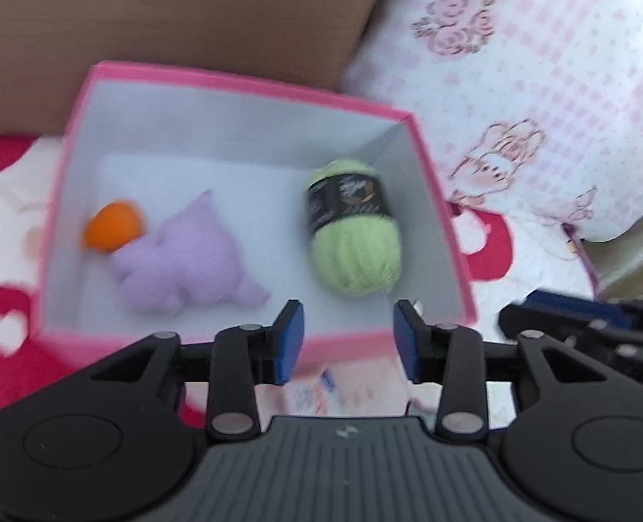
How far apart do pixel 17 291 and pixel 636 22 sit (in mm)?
666

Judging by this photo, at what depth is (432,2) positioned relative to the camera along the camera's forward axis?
283 millimetres

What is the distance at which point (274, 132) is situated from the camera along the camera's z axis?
343mm

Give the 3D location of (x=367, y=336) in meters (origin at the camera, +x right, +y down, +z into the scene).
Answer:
(0.027, 0.045, 0.228)

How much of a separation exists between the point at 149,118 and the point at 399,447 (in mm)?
323

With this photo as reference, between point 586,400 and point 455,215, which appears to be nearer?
point 586,400

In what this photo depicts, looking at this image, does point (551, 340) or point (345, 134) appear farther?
point (345, 134)

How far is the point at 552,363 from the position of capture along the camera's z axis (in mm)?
83

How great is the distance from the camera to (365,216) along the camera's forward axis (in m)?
0.315

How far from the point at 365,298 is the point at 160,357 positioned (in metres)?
0.288

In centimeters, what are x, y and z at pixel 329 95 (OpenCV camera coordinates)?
(0.6, -13.9, 30.9)

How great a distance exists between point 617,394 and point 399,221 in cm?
31.0

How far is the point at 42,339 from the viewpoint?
0.162m

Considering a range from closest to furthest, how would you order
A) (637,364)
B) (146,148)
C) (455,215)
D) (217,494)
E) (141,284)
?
(217,494) → (637,364) → (141,284) → (146,148) → (455,215)

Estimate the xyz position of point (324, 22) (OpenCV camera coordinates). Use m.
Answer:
(0.000, -0.192, 0.275)

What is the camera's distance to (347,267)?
0.312 m

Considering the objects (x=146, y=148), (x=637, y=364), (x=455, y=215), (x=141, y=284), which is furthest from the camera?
(x=455, y=215)

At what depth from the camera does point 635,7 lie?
0.253 metres

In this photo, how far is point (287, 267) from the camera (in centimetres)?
35.0

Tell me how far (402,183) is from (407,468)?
0.325 metres

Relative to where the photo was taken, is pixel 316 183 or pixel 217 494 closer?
pixel 217 494

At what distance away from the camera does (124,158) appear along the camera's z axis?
1.085 feet

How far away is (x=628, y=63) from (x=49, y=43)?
59.4 centimetres
